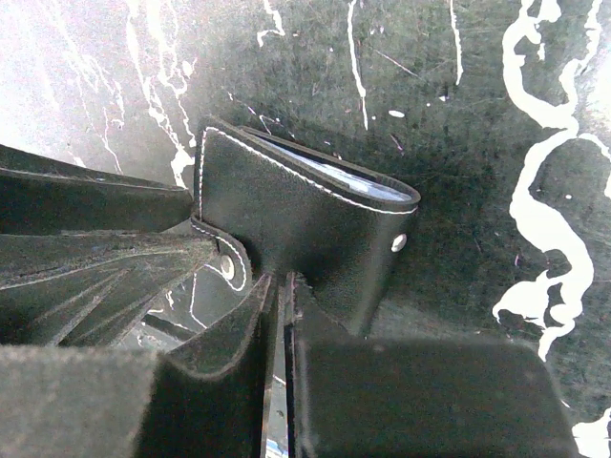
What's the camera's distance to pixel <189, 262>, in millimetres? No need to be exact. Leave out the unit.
153
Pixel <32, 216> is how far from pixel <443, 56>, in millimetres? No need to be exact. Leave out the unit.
134
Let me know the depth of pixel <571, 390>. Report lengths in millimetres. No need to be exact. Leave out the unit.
139
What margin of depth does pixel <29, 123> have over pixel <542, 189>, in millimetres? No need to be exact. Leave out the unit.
104
